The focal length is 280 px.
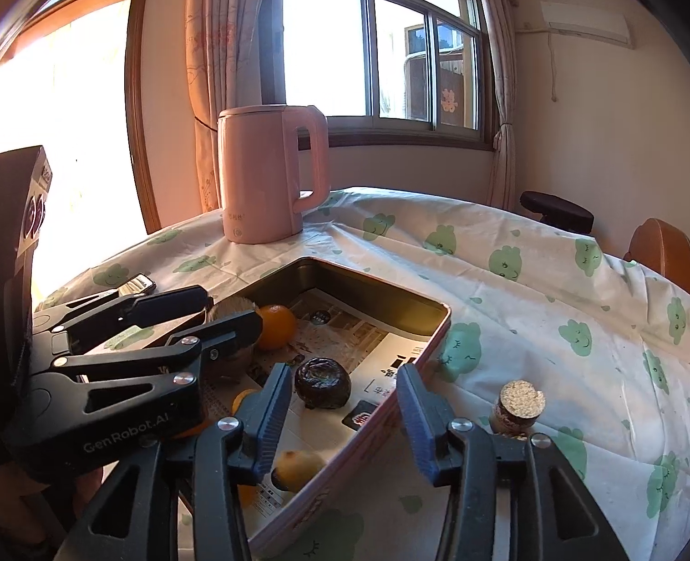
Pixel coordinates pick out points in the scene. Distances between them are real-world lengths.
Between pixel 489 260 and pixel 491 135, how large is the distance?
6.918 ft

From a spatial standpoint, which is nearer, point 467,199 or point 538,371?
point 538,371

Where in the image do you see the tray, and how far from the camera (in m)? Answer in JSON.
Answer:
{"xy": [376, 430], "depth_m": 0.122}

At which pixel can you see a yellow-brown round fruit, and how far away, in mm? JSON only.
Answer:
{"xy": [296, 468], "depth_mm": 124}

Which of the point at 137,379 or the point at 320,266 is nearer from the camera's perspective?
the point at 137,379

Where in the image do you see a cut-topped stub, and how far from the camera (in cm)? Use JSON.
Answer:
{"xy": [519, 404], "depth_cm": 13.2}

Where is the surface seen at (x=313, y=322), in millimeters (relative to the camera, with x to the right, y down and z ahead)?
(-28, 37, 246)

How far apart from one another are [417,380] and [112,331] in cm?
16.3

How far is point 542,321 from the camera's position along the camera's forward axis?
9.23 inches

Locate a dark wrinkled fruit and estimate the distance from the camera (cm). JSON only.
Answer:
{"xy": [322, 383], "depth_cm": 16.2}

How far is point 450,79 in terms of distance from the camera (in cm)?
151.8

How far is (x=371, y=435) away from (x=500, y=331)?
0.17 meters

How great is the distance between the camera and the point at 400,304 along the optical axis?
0.725 feet

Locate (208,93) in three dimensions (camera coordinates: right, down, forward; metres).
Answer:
(-0.467, -0.658, 0.722)

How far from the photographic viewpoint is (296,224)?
440 millimetres

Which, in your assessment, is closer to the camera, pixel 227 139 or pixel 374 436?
pixel 374 436

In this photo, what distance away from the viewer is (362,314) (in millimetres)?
252

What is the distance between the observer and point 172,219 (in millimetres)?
923

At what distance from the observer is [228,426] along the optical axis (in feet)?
0.24

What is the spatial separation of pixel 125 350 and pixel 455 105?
7.360 feet

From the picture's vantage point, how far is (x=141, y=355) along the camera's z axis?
84 mm
